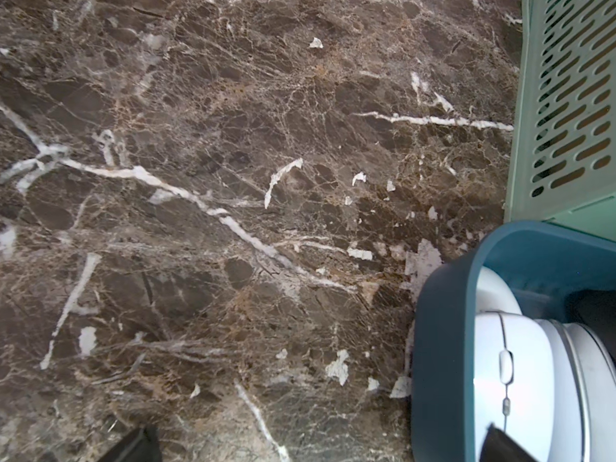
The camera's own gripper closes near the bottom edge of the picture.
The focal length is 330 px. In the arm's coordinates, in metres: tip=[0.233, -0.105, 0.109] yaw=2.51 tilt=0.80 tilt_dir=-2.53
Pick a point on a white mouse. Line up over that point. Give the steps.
White mouse: at (511, 344)
Going straight down, the gripper lands at: (260, 402)
Gap right in the image: about 0.119 m
Gap up in the image: about 0.027 m
Image right, in the arm's axes = (cos(yaw), sin(yaw)) = (cos(2.51), sin(2.51)) = (-0.807, 0.590)
Image up, in the arm's axes = (-sin(yaw), cos(yaw)) = (-0.590, -0.807)
Move = gap right * image right + gap up * image up = 0.119 * (-0.807, 0.590) + 0.027 * (-0.590, -0.807) = (-0.112, 0.048) m
New position = tip + move = (0.233, -0.105) + (-0.112, 0.048) = (0.121, -0.057) m
Distance to move = sqrt((-0.112)^2 + 0.048^2) = 0.122 m
Already lined up (within 0.02 m)? 0.122 >= 0.02, so no
